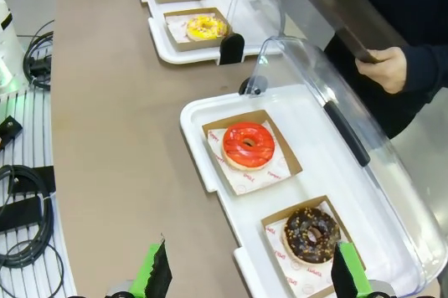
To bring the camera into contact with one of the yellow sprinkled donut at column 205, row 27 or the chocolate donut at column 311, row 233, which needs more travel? the yellow sprinkled donut
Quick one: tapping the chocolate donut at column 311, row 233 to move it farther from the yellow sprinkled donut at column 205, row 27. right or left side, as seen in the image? left
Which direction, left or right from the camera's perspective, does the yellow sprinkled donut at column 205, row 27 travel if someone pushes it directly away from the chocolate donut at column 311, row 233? left
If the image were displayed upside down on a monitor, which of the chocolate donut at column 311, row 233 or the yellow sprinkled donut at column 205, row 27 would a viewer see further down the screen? the yellow sprinkled donut
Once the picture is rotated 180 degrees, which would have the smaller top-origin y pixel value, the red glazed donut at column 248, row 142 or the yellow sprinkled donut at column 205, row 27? the red glazed donut
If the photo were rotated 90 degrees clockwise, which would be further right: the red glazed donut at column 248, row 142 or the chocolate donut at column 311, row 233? the red glazed donut
